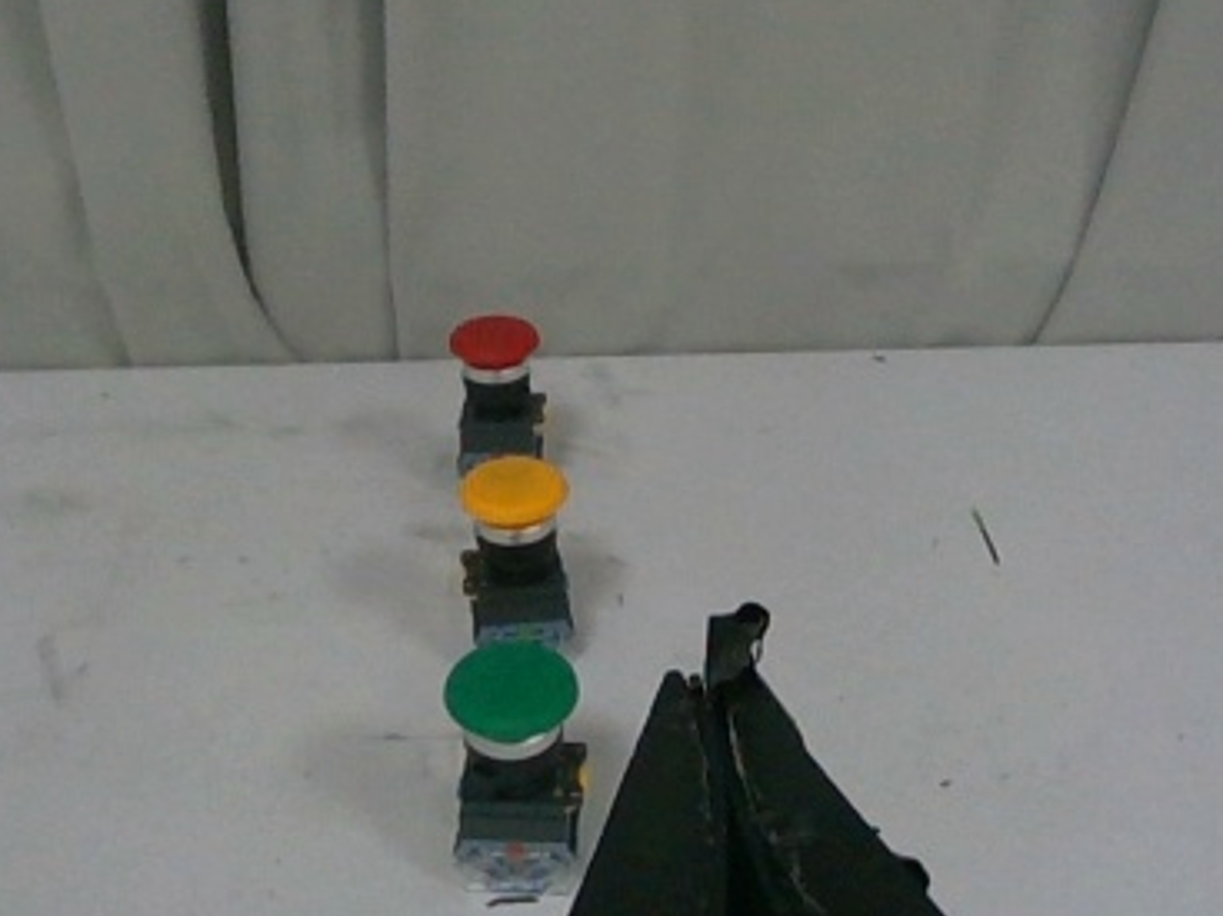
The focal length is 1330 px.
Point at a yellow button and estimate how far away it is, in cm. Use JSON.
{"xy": [518, 491], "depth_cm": 45.5}
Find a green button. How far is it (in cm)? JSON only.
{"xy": [511, 691], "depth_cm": 36.9}
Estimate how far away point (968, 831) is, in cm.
42.0
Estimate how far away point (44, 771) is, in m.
0.45
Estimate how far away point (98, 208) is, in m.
0.62
